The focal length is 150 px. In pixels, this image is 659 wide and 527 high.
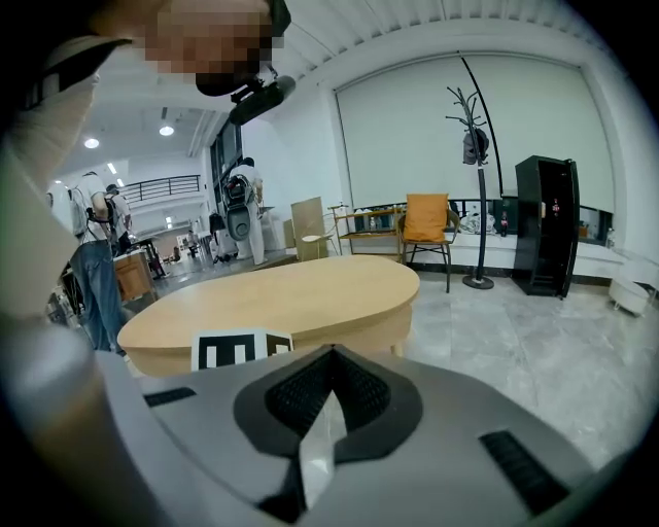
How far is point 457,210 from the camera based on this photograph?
4.605ft

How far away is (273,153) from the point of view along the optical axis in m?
2.176

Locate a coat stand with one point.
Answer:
[480,155]

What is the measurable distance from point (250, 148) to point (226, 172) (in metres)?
2.179

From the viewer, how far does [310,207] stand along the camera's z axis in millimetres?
2096

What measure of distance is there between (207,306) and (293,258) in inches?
80.50

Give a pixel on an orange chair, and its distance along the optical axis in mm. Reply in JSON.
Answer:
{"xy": [423, 220], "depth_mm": 1221}

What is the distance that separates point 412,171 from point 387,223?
0.679 m

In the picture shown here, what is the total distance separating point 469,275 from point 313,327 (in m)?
1.677

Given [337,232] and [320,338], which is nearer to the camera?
[320,338]

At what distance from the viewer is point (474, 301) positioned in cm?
86.3

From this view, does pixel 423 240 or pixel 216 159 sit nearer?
pixel 423 240

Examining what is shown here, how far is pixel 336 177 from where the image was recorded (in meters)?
1.753

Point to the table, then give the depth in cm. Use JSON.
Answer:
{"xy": [298, 294], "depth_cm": 37.7}

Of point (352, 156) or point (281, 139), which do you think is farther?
point (281, 139)

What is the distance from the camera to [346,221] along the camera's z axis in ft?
6.033

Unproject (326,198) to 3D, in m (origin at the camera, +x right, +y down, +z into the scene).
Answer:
(-0.081, -0.903, 1.921)

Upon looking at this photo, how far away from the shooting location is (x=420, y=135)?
3.970 ft

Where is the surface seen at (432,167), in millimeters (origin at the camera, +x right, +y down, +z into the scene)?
(1029, -1034, 1275)

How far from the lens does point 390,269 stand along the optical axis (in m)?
0.470
